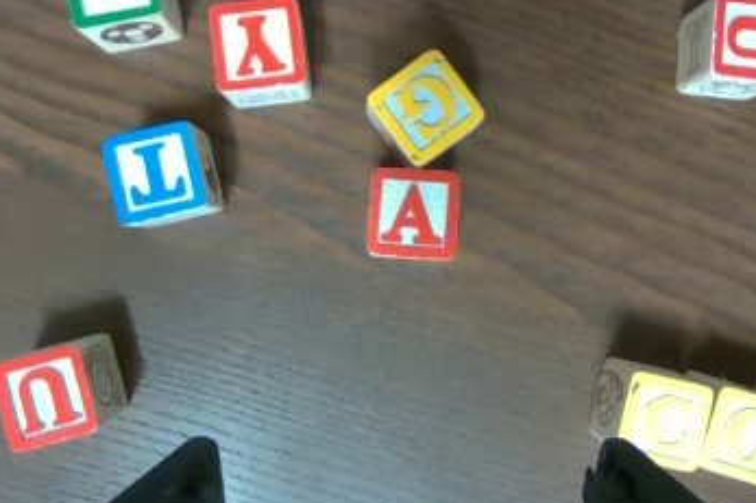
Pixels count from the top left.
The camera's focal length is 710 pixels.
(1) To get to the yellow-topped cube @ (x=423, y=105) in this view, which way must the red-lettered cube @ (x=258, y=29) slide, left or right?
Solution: right
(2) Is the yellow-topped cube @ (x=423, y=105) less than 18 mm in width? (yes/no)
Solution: no
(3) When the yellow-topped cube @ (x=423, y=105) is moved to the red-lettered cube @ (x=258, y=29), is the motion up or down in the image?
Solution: up
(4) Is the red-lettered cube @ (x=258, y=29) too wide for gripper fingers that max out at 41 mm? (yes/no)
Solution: no
